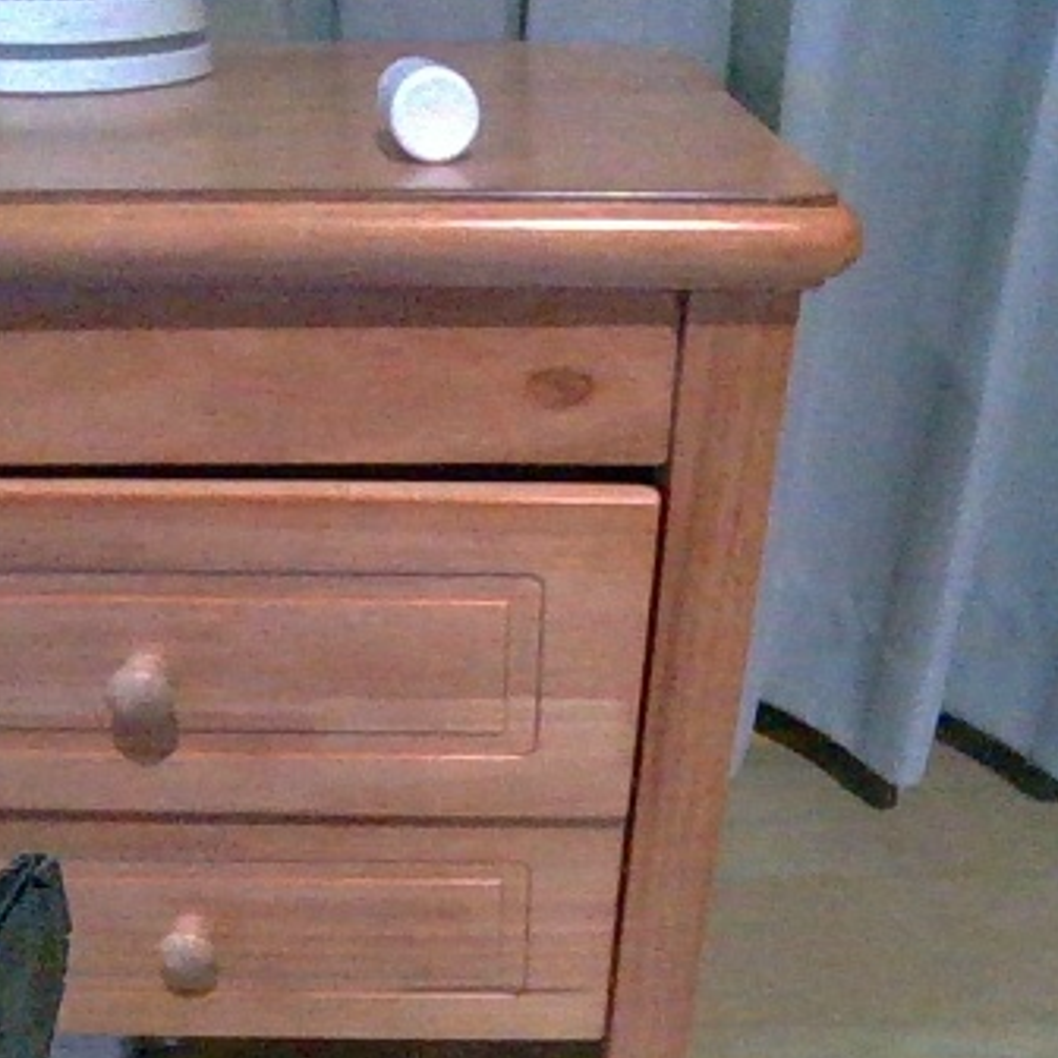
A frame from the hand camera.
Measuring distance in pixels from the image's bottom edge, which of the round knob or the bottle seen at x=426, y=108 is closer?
the round knob

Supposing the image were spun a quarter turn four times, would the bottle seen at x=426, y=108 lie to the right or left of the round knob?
right

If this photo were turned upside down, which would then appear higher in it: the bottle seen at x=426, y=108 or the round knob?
the round knob

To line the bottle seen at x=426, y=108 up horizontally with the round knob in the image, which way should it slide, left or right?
left

